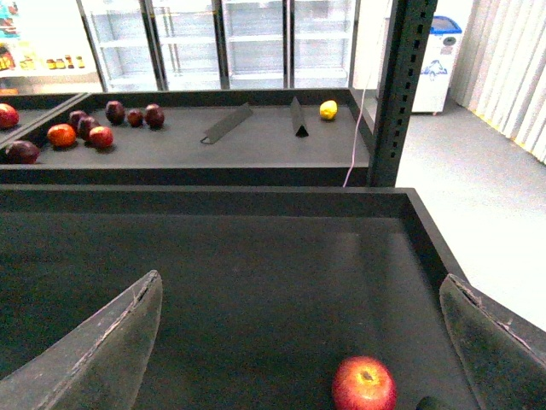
[request] From the camera's point of view, is pixel <230, 336> more than 0.4 m away?
A: Yes
B: No
[reply] A: Yes
[request] From the camera's point of view, is the apple at <364, 385> more than 0.18 m away?
A: Yes
B: No
[reply] A: Yes
[request] From the camera's point of view, is pixel <41, 158> more than 3 m away?
A: No
B: Yes
[reply] A: No
